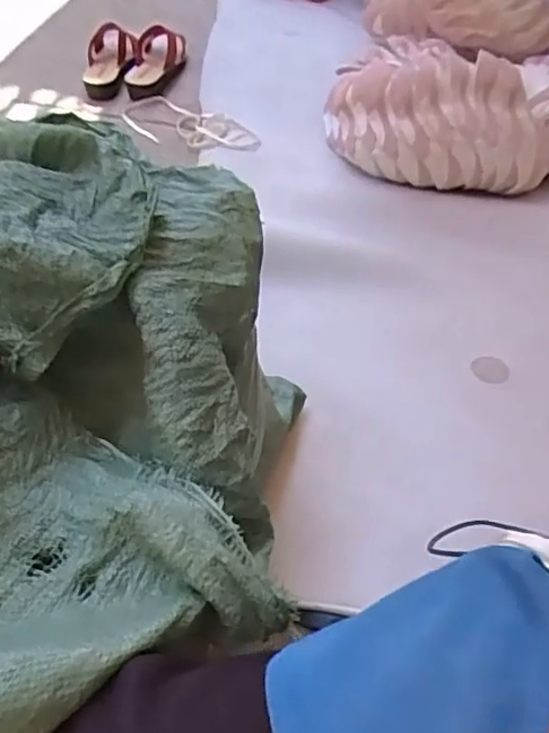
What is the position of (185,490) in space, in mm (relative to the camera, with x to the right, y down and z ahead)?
(-59, 83, 434)

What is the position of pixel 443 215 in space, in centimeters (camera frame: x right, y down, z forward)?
(28.7, -25.6, 113.7)

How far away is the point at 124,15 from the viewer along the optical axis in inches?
70.70

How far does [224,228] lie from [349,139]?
736 mm

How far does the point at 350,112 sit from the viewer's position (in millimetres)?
1167

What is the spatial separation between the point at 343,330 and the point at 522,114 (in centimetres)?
48.0

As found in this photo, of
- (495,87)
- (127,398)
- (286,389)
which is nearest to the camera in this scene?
(127,398)

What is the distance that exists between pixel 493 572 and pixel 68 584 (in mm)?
250

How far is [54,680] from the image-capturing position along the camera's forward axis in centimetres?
31.6

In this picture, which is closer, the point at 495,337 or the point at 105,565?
the point at 105,565

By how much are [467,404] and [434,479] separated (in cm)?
10.9

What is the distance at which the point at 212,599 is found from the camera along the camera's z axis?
0.403m

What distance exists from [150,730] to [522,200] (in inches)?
41.52

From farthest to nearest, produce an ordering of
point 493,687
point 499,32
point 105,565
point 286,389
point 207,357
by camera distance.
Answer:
1. point 499,32
2. point 286,389
3. point 207,357
4. point 105,565
5. point 493,687

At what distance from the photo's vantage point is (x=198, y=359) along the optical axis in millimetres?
480

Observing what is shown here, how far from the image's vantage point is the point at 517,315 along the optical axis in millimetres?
949

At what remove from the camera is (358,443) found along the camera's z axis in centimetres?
86.9

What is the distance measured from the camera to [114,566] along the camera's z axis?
0.415 m

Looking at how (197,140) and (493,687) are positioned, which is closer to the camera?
(493,687)

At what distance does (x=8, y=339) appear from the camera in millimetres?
435

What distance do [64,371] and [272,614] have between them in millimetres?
254

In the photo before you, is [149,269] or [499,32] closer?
[149,269]

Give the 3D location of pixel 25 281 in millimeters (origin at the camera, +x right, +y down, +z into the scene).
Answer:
(-166, -56, 441)
